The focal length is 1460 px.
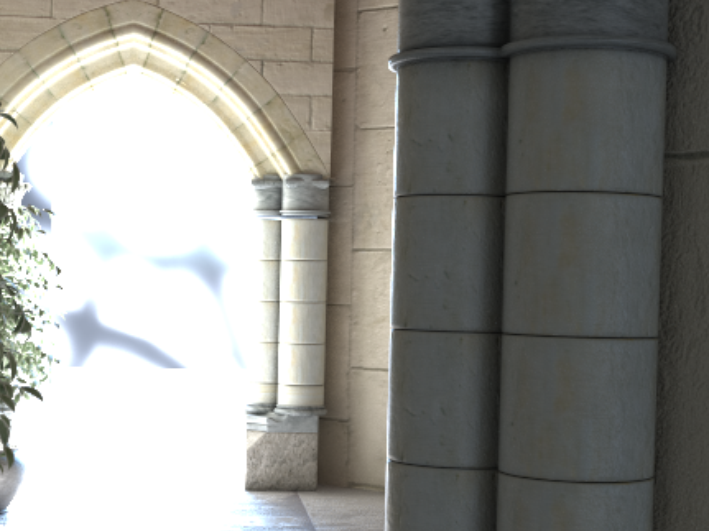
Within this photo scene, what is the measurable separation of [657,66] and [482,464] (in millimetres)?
718

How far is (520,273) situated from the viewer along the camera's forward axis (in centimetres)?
238

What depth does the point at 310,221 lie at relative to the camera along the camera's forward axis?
810 centimetres

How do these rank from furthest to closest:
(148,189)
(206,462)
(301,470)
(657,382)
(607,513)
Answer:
(148,189)
(206,462)
(301,470)
(657,382)
(607,513)

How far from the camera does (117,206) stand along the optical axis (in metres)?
9.86

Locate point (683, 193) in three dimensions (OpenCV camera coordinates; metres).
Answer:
(0.55, -0.12, 2.45)

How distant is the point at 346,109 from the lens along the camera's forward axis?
8367 mm

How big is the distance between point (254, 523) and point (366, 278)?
6.07 ft

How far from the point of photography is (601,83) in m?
2.33

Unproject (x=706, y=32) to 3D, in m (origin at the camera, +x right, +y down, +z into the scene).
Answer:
(0.58, -0.38, 2.42)

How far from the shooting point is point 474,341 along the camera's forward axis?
2463 millimetres

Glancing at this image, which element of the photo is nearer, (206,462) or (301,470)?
(301,470)

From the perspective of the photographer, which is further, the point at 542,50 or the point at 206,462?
the point at 206,462

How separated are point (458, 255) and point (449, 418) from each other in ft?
0.91

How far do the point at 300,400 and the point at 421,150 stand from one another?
18.6 feet

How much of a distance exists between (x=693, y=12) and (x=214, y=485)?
615 cm

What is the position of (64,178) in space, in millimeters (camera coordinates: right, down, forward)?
(-1945, -583, 9823)

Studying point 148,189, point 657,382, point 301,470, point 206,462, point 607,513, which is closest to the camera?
point 607,513

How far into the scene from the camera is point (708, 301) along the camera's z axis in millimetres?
2393

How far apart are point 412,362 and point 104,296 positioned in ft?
24.8

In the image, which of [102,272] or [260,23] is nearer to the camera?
[260,23]

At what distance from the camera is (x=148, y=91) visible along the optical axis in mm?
9897

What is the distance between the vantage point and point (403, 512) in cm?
251
